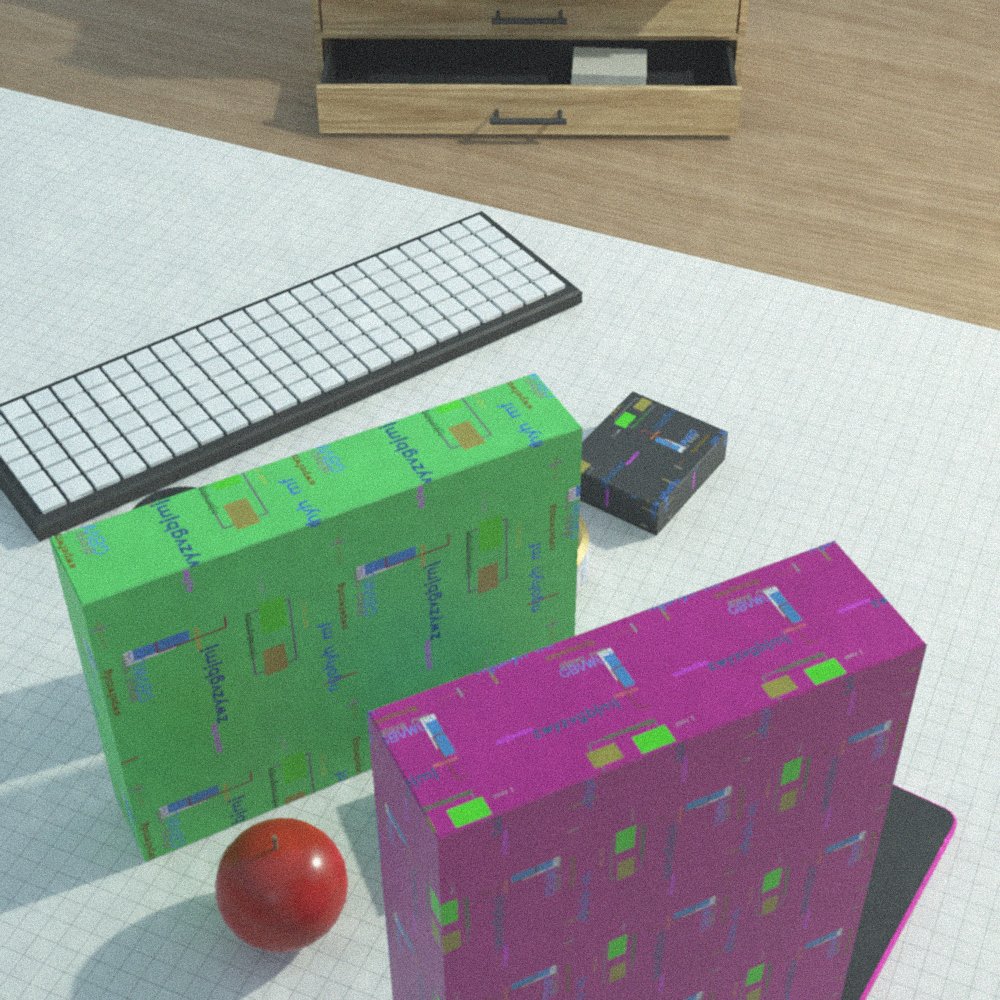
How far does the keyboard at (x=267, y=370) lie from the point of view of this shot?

1.208 m

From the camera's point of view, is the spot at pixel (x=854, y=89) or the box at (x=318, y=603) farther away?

the spot at pixel (x=854, y=89)

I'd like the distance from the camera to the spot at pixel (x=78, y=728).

0.999 m

